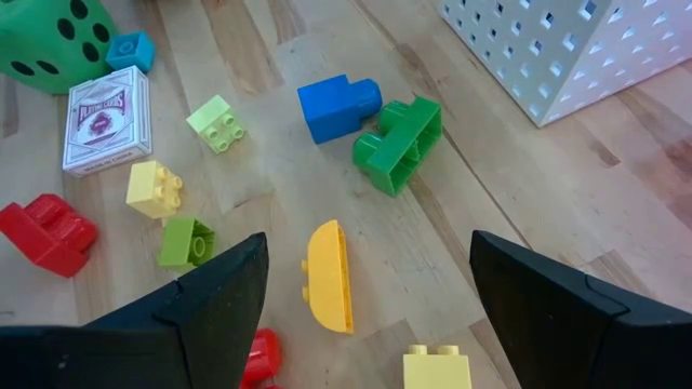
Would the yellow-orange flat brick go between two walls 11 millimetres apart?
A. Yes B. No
B
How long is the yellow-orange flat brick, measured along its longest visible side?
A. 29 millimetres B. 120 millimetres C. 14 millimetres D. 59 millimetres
D
